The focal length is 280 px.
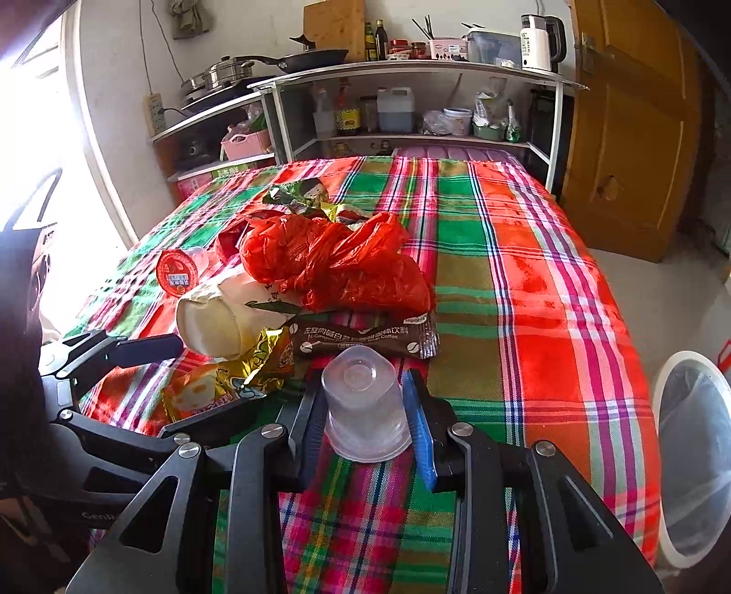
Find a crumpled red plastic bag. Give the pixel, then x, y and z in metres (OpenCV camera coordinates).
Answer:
(334, 265), at (-0.015, -0.022, 0.145)

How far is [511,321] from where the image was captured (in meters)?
0.158

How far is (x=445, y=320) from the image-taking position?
16.6 centimetres

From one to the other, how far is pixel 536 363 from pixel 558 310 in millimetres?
49

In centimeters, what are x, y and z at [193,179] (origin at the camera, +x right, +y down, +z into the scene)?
(-82.3, -62.0, 108.4)

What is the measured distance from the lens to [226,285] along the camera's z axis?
5.66 inches

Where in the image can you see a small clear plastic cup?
(366, 407)

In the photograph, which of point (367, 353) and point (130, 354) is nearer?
point (367, 353)

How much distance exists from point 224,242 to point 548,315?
27.0 cm

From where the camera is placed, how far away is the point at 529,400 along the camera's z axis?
12.1cm

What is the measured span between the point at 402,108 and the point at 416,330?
116.8 centimetres

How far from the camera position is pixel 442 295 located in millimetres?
180

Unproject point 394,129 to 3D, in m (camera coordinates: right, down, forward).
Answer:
(0.133, -0.768, 1.041)

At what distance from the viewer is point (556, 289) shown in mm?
170

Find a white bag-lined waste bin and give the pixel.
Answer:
[695,457]

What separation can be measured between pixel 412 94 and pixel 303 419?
4.149 ft

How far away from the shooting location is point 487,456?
6.3 cm

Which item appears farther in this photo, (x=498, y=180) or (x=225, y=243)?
(x=498, y=180)

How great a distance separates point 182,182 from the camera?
109.1 cm

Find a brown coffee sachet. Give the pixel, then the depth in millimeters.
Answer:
[361, 338], 154 millimeters

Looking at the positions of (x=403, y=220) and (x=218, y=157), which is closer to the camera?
(x=403, y=220)
